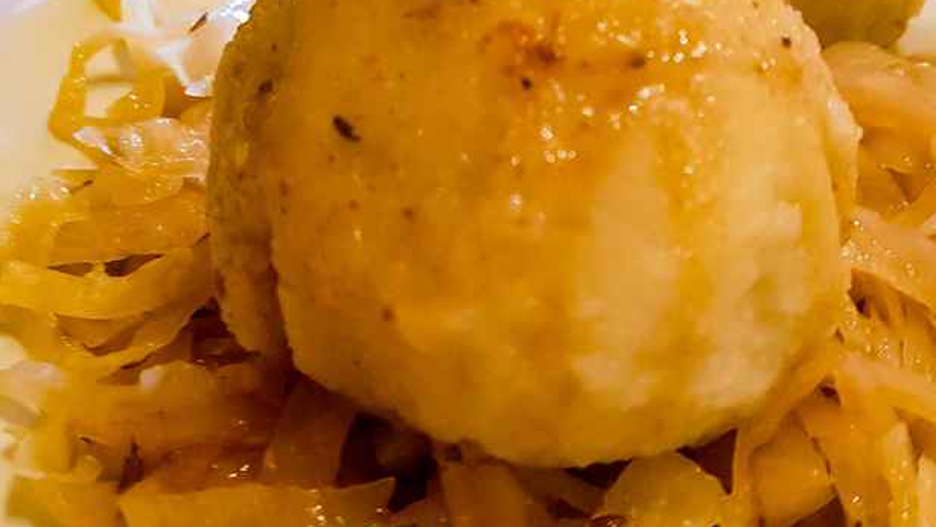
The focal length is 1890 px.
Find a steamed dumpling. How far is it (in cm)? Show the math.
Pixel: (530, 159)
Endpoints: (242, 31), (840, 296)
Span in pixels = √((840 - 242)² + (296 - 31)²) = 654 px
Real span ≈ 7.2 cm
Distance = focal length · real span / span in pixels = 1890 · 7.2 / 654 = 20.8 cm
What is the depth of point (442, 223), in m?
0.202
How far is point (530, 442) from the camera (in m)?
0.209
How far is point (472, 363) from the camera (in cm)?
20.3
